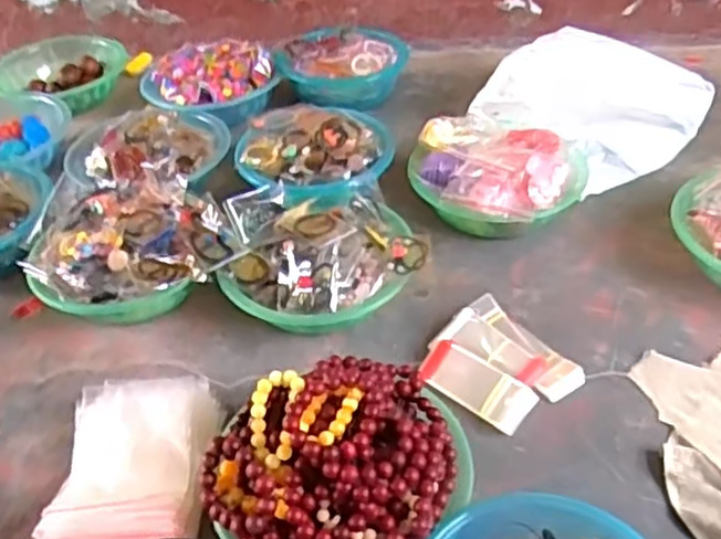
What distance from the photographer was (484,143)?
3.495 ft

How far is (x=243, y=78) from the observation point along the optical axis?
4.196ft

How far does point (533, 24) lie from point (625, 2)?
172 mm

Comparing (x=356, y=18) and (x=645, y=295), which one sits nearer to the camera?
(x=645, y=295)

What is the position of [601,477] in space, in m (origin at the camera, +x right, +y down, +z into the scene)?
(0.241, 0.209, 0.770)

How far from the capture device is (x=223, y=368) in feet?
2.94

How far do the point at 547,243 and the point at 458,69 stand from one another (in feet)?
1.74

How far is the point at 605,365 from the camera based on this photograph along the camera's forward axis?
2.871ft

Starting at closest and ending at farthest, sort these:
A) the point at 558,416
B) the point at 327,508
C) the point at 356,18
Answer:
1. the point at 327,508
2. the point at 558,416
3. the point at 356,18

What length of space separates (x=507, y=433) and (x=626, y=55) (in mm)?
744

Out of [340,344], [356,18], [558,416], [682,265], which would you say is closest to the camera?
[558,416]

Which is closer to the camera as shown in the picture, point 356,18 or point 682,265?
point 682,265

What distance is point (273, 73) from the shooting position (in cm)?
129.7

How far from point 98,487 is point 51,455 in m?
0.11

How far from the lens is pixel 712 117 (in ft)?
4.19

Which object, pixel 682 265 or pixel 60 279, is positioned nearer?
pixel 60 279

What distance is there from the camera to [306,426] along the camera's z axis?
663 millimetres

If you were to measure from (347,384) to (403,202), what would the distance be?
49.8cm

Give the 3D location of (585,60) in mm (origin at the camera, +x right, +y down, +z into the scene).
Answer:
(362, -337, 1236)

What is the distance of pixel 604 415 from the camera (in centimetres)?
82.6

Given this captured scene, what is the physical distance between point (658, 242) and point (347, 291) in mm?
459

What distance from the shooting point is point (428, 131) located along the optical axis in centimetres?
107.3

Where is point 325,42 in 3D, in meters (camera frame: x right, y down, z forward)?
(-0.062, -0.402, 1.358)
